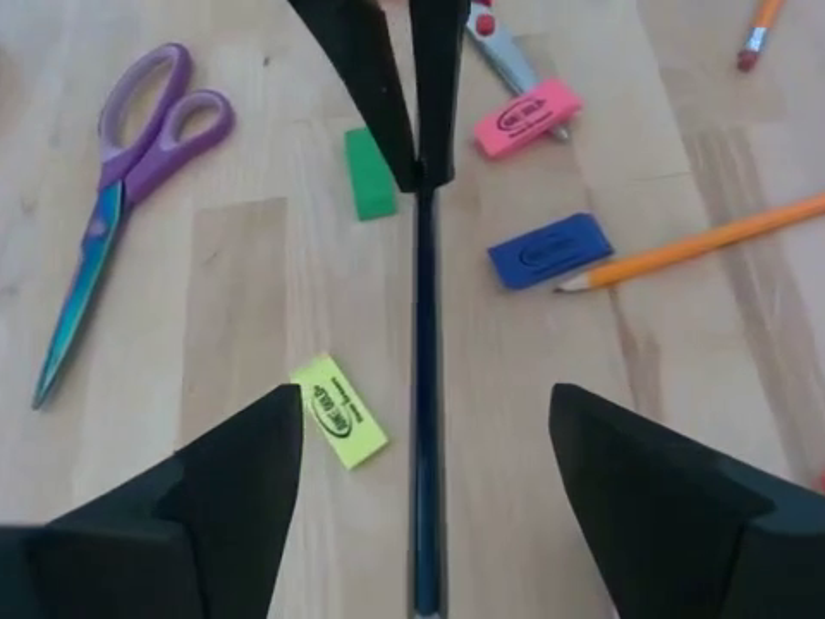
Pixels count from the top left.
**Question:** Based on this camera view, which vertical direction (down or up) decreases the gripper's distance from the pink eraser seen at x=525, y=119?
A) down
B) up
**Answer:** B)

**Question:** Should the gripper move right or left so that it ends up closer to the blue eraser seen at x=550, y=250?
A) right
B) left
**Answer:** A)

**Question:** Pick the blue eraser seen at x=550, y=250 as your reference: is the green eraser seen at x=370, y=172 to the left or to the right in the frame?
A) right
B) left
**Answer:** B)

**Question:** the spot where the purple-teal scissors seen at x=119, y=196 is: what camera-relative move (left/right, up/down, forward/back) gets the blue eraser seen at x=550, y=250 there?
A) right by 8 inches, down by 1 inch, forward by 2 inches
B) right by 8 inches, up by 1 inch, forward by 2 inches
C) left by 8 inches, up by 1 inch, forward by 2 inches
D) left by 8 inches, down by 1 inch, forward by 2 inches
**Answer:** C)

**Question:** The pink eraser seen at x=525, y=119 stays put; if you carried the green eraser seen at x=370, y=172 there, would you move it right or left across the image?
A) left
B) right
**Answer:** B)

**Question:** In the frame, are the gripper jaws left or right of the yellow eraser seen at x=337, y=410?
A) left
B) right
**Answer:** B)

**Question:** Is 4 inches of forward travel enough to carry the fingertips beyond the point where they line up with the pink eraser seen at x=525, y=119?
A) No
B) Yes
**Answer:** A)

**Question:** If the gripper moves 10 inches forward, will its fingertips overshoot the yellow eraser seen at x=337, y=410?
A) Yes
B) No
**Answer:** A)

